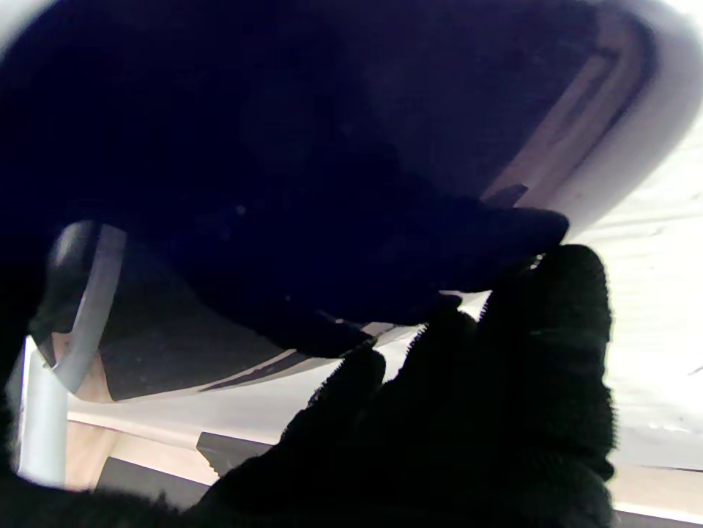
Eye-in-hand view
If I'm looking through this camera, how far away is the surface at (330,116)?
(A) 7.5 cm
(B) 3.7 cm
(A)
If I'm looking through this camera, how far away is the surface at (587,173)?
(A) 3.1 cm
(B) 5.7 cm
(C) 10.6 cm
(C)
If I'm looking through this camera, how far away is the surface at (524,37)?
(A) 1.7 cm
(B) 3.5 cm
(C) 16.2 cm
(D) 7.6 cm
(D)
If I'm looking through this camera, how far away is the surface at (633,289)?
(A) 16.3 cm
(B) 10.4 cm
(A)
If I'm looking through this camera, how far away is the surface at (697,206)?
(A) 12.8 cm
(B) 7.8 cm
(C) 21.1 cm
(A)
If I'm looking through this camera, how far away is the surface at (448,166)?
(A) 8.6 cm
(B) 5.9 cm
(A)
